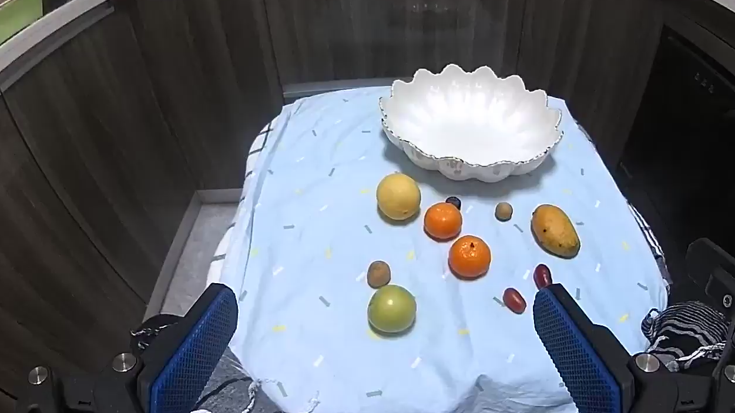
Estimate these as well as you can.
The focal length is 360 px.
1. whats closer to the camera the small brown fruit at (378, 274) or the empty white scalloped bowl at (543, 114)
The small brown fruit.
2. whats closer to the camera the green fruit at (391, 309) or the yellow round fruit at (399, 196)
The green fruit.
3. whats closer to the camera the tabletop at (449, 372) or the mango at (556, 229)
The tabletop.
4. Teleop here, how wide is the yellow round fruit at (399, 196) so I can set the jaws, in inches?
Best guess: 2.1 in.
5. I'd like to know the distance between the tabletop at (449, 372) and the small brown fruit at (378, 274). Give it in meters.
0.129 m
